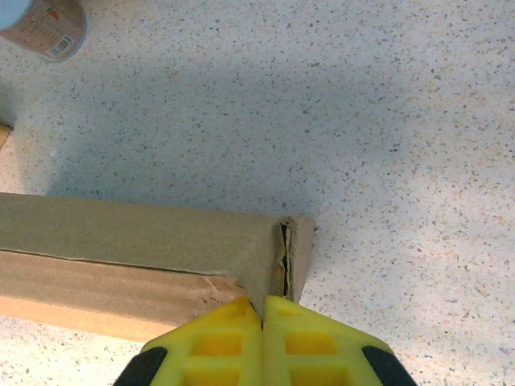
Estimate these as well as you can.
Would shifting the gripper slightly rightward, as seen by the camera, bring it nearer to the can located at column 47, row 27?
=> No
Which side of the can located at column 47, row 27 do I nudge, right or left, so it ends up closer to the middle of the image?
=> Left
Suppose a half-photo thumbnail must include the part of the cardboard box located at column 127, row 271. Which half, right or left, should it show?
=> Left
